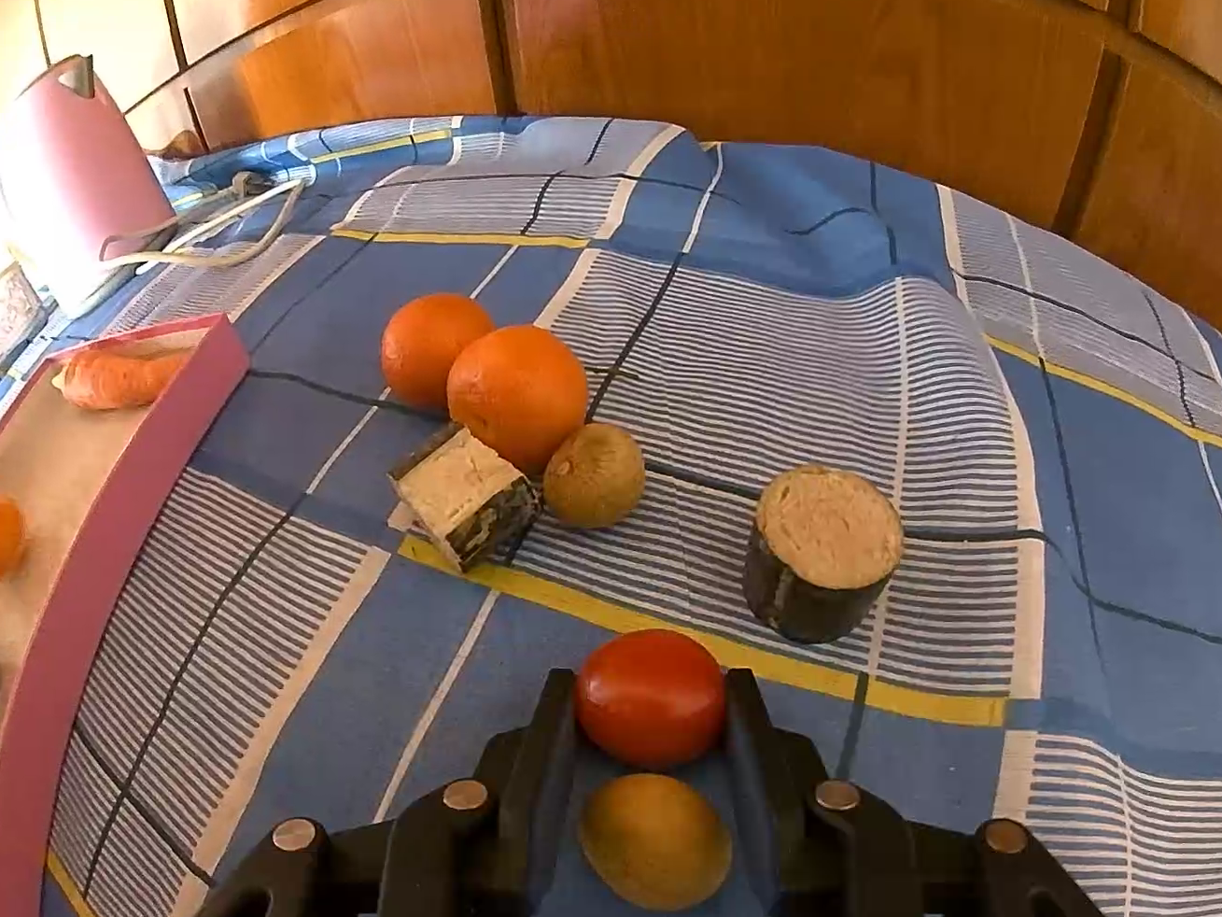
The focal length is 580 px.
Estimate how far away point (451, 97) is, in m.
0.315
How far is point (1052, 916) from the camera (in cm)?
4.8
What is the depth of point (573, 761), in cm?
10.5
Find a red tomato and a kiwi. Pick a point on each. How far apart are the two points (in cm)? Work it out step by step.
Red tomato: at (648, 688), depth ≈ 10.7 cm
Kiwi: at (596, 473), depth ≈ 13.9 cm
Gap in the image plane ≈ 4.6 cm
Depth gap = 13.9 − 10.7 = 3.2 cm
Distance = √(gap in the image plane² + depth gap²) = √(4.6² + 3.2²) = 5.6 cm
